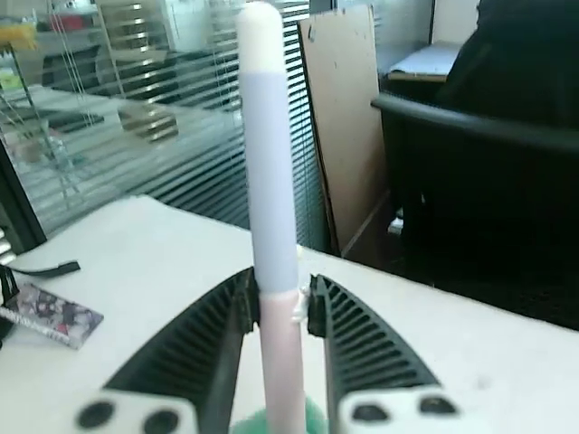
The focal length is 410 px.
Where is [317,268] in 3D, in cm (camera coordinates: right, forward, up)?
(2.7, 53.2, -6.7)

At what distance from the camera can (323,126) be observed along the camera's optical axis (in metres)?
1.081

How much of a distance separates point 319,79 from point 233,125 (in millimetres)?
254

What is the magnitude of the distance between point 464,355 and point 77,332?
41.0 cm

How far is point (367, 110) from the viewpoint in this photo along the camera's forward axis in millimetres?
1288

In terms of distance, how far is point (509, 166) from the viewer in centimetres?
51.0

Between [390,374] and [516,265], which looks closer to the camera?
[390,374]

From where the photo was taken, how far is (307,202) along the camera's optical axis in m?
1.196

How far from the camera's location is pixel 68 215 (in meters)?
0.674

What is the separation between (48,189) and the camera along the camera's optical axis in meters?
0.643

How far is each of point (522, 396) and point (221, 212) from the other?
0.722m

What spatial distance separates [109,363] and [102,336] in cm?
4.4

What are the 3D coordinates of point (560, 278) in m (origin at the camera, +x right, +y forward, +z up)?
(0.368, 0.573, -0.087)

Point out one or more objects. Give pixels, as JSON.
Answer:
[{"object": "white-and-lilac pen", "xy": [269, 181]}]

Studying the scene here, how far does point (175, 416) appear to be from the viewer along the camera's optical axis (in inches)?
2.79

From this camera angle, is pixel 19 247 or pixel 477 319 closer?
pixel 477 319

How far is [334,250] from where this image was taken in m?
1.354
